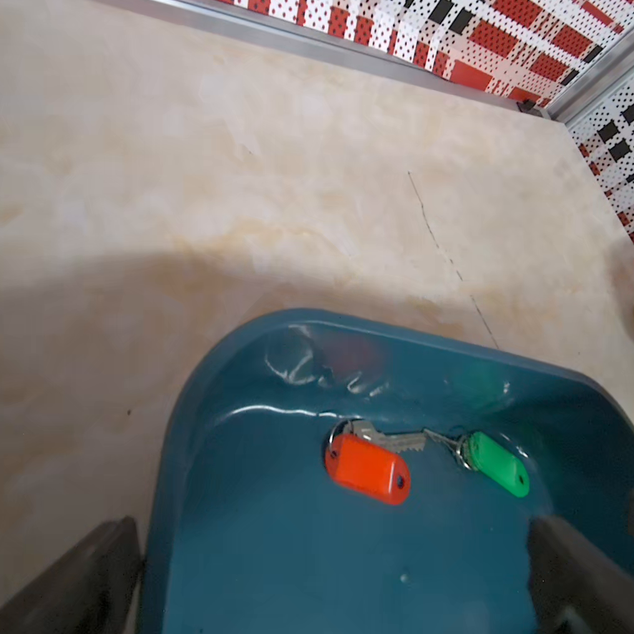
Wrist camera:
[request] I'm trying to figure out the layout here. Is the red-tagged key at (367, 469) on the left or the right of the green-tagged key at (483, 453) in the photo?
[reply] left
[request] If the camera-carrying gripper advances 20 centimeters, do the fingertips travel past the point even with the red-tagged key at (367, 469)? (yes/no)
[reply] yes
